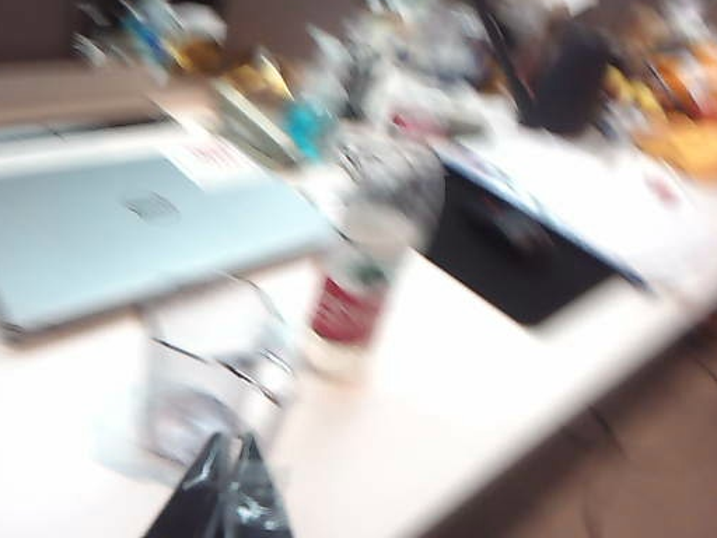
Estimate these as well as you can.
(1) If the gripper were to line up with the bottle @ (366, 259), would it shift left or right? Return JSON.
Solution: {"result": "right"}
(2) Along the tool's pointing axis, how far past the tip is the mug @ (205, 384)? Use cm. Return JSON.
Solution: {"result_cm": 19.7}
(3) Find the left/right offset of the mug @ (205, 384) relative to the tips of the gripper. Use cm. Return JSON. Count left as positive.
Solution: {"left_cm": 4.3}
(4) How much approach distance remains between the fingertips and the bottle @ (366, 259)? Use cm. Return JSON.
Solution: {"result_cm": 29.7}
